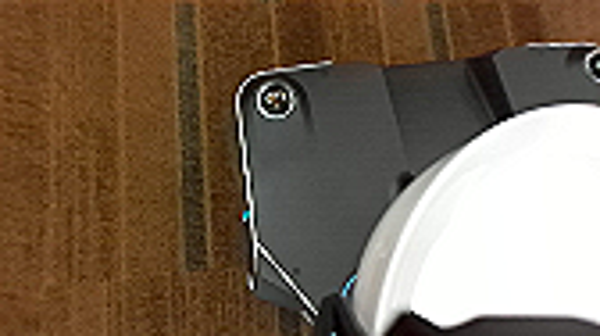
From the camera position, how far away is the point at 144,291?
0.668 metres

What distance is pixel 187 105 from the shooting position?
0.733m

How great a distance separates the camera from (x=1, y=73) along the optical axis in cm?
69.7

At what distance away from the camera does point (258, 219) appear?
426 millimetres

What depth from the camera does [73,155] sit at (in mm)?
689

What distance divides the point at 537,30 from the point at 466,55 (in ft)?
0.786

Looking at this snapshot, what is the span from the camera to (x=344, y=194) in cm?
44.2

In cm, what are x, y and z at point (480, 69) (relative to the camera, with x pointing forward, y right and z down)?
(55.5, 30.9, -16.9)

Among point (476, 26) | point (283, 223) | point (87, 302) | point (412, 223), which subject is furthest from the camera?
point (476, 26)

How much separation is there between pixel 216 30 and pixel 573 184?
30.48 inches

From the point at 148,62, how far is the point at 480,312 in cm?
79.2

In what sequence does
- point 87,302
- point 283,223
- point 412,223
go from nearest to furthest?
point 412,223, point 283,223, point 87,302

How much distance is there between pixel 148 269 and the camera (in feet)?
2.211

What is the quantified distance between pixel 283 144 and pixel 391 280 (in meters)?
0.323

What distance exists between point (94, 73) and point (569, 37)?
1.234 m

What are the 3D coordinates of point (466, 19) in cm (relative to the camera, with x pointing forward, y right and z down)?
(86.7, 44.6, -39.9)

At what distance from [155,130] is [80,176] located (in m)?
0.180

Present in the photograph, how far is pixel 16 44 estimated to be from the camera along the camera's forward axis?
709mm

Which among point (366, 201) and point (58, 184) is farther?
point (58, 184)

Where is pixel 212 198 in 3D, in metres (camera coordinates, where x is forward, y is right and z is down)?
(0.709, -0.191, 0.066)

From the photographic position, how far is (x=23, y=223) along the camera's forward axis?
0.660m

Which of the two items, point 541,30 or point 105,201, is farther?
point 541,30

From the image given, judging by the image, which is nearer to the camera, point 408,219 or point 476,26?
point 408,219
